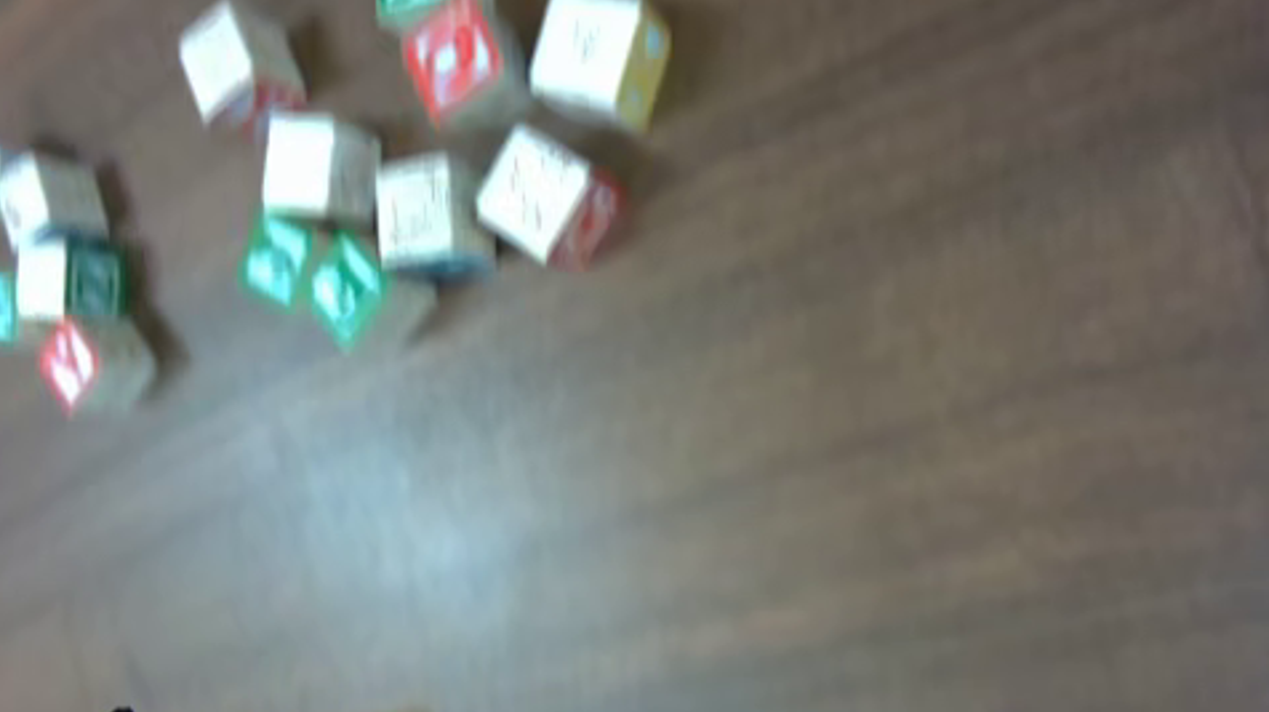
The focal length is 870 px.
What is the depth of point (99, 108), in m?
0.386
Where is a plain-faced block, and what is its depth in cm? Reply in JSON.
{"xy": [238, 62], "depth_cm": 31.4}
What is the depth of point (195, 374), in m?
0.370
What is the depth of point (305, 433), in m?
0.348
